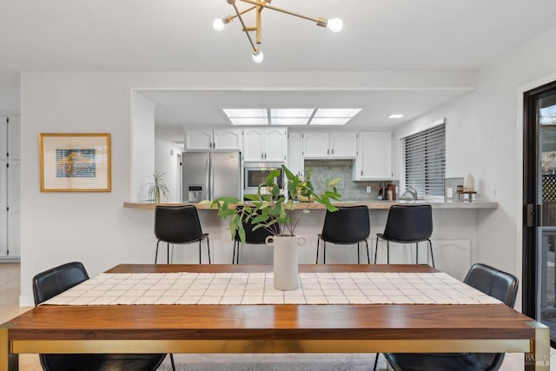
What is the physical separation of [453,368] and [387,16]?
2.10 meters

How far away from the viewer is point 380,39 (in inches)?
98.0

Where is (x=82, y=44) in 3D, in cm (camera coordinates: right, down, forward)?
(-161, -116, 257)

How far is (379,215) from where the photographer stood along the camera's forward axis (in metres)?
3.23

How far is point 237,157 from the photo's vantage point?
4891mm

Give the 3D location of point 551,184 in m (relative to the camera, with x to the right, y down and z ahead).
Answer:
(2.11, -0.01, 2.41)

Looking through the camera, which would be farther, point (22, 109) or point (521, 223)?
point (22, 109)

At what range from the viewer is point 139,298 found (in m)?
1.28

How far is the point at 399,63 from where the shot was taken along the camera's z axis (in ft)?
9.87

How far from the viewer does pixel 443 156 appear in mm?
3848

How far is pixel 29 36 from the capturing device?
7.92ft

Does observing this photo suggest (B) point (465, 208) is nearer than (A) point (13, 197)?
Yes

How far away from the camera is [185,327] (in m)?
1.01

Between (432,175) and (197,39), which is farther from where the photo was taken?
(432,175)

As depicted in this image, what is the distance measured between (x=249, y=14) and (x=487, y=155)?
2.53 m

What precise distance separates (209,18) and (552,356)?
10.9 ft

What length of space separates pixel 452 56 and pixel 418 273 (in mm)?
2164

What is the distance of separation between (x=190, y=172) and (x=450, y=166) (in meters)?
3.53

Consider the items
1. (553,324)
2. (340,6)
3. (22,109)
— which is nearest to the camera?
(340,6)

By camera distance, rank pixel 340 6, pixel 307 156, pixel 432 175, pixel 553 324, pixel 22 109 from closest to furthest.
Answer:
pixel 340 6, pixel 553 324, pixel 22 109, pixel 432 175, pixel 307 156

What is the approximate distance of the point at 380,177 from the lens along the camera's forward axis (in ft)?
17.5

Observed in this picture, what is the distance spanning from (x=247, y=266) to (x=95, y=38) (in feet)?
7.09

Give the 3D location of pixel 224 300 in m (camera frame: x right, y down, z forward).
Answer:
(-0.21, 0.46, 1.25)
